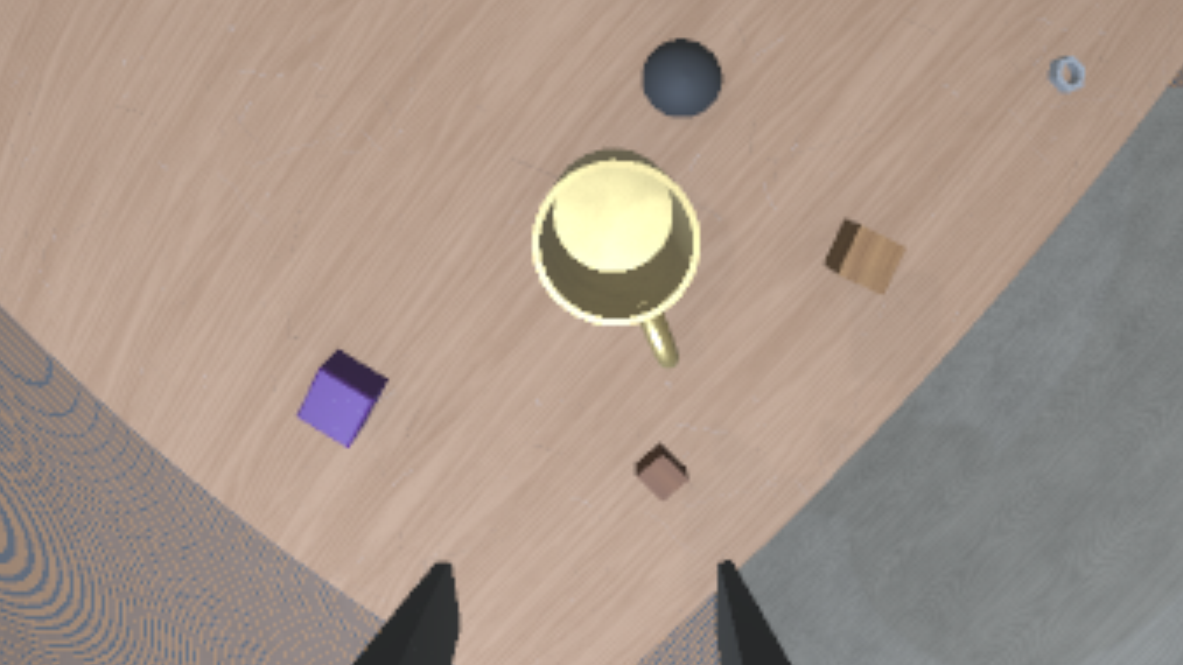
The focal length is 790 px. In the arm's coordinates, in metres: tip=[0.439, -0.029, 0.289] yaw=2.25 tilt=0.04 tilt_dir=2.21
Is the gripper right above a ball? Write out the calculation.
Ball: at (680, 78)
Going straight down, the gripper lands at: (593, 315)
Error right in the image ≈ 0.041 m
Error up in the image ≈ 0.099 m
Image right, in the arm's axes = (cos(yaw), sin(yaw)) = (cos(2.25), sin(2.25)) = (-0.628, 0.778)
Image up, in the arm's axes = (-sin(yaw), cos(yaw)) = (-0.778, -0.628)
Move = error right * image right + error up * image up = 0.041 * (-0.628, 0.778) + 0.099 * (-0.778, -0.628) = (-0.103, -0.030) m
Target = tip + move = (0.439, -0.029) + (-0.103, -0.030) = (0.336, -0.059) m
Length of the move = sqrt((-0.103)^2 + (-0.030)^2) = 0.107 m
Lined up (within 0.02 m)? 0.107 >= 0.02, so no
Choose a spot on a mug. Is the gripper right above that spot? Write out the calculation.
Mug: at (617, 243)
Going straight down, the gripper lands at: (593, 315)
Error right in the image ≈ 0.011 m
Error up in the image ≈ 0.014 m
Image right, in the arm's axes = (cos(yaw), sin(yaw)) = (cos(2.25), sin(2.25)) = (-0.628, 0.778)
Image up, in the arm's axes = (-sin(yaw), cos(yaw)) = (-0.778, -0.628)
Move = error right * image right + error up * image up = 0.011 * (-0.628, 0.778) + 0.014 * (-0.778, -0.628) = (-0.018, 0.000) m
Target = tip + move = (0.439, -0.029) + (-0.018, 0.000) = (0.421, -0.029) m
Length of the move = sqrt((-0.018)^2 + 0.000^2) = 0.018 m
Lined up (within 0.02 m)? 0.018 < 0.02, so yes
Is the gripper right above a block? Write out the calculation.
Block: at (663, 470)
Going straight down, the gripper lands at: (593, 315)
Error right in the image ≈ 0.034 m
Error up in the image ≈ -0.112 m
Image right, in the arm's axes = (cos(yaw), sin(yaw)) = (cos(2.25), sin(2.25)) = (-0.628, 0.778)
Image up, in the arm's axes = (-sin(yaw), cos(yaw)) = (-0.778, -0.628)
Move = error right * image right + error up * image up = 0.034 * (-0.628, 0.778) + (-0.112) * (-0.778, -0.628) = (0.066, 0.097) m
Target = tip + move = (0.439, -0.029) + (0.066, 0.097) = (0.505, 0.068) m
Length of the move = sqrt(0.066^2 + 0.097^2) = 0.117 m
Lined up (within 0.02 m)? 0.117 >= 0.02, so no
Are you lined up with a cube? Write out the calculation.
Cube: at (866, 257)
Going straight down, the gripper lands at: (593, 315)
Error right in the image ≈ 0.139 m
Error up in the image ≈ 0.010 m
Image right, in the arm's axes = (cos(yaw), sin(yaw)) = (cos(2.25), sin(2.25)) = (-0.628, 0.778)
Image up, in the arm's axes = (-sin(yaw), cos(yaw)) = (-0.778, -0.628)
Move = error right * image right + error up * image up = 0.139 * (-0.628, 0.778) + 0.010 * (-0.778, -0.628) = (-0.095, 0.102) m
Target = tip + move = (0.439, -0.029) + (-0.095, 0.102) = (0.344, 0.073) m
Length of the move = sqrt((-0.095)^2 + 0.102^2) = 0.139 m
Lined up (within 0.02 m)? 0.139 >= 0.02, so no
